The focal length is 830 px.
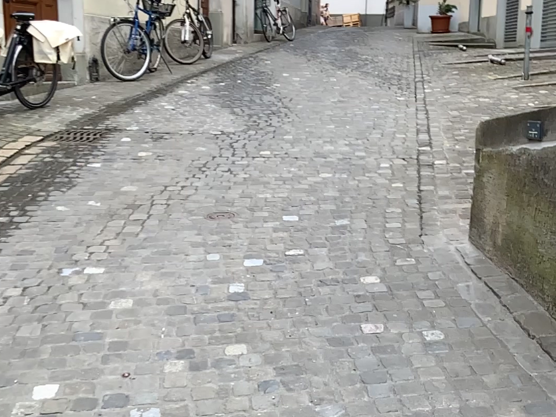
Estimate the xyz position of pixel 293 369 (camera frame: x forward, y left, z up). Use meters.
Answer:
(3.04, -0.06, -0.59)

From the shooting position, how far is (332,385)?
2916 millimetres

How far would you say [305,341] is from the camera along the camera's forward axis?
3.24 metres

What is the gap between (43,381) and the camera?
3.00 metres

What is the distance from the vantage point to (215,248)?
4.30 m

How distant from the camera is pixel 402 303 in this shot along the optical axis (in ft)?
11.7

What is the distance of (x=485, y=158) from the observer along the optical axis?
3.98 metres

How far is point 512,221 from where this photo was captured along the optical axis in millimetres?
3745

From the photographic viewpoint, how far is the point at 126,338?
10.9 feet

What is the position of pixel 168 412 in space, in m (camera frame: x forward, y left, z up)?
(2.78, 0.36, -0.68)

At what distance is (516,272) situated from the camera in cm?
372
